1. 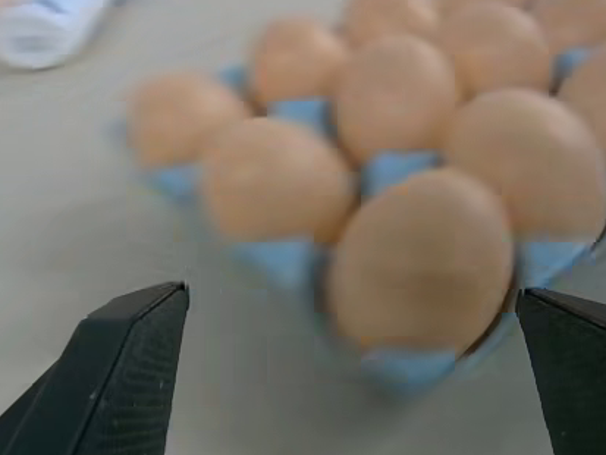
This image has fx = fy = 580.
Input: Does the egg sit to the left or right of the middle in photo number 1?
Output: right
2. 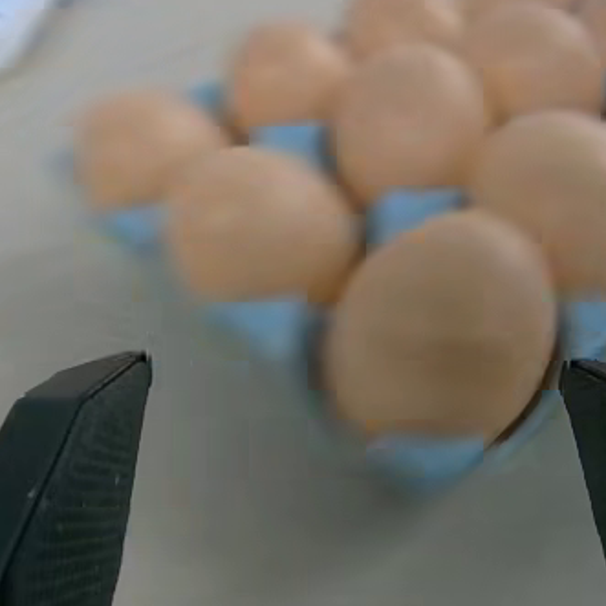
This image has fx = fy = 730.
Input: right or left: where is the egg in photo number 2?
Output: right
